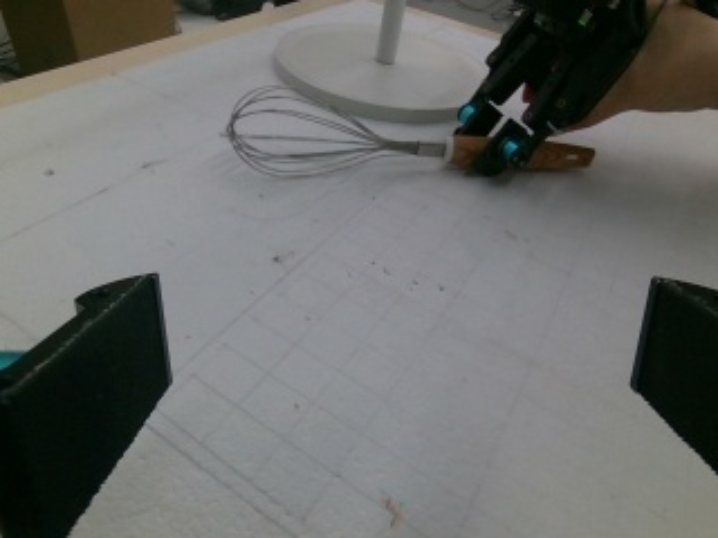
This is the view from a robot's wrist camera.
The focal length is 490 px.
**Question:** How far from the camera would you say the spot at pixel (x=505, y=240) is? No need to be exact. Answer in a sentence.
**Answer:** The camera is separated from the spot at pixel (x=505, y=240) by 303 mm.

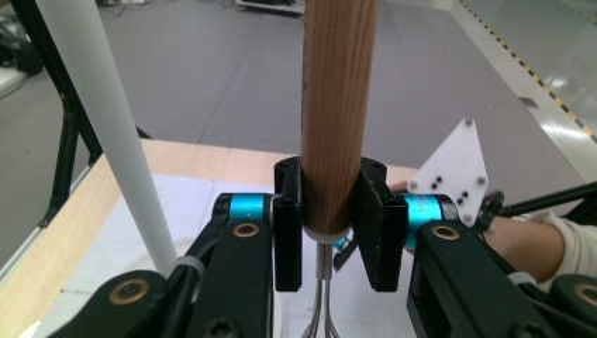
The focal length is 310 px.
**Question:** How far from the camera would you say the spot at pixel (x=185, y=102) is? No need to be exact. Answer in a sentence.
**Answer:** The camera is separated from the spot at pixel (x=185, y=102) by 1662 mm.

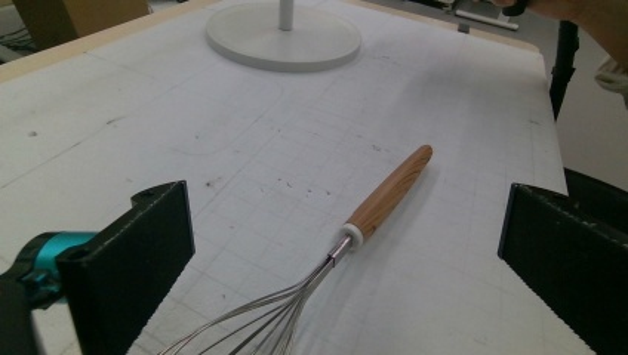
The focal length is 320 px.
**Question:** How far from the camera would you say the spot at pixel (x=600, y=303) is? No need to be exact. Answer in a sentence.
**Answer:** The camera is separated from the spot at pixel (x=600, y=303) by 63 mm.

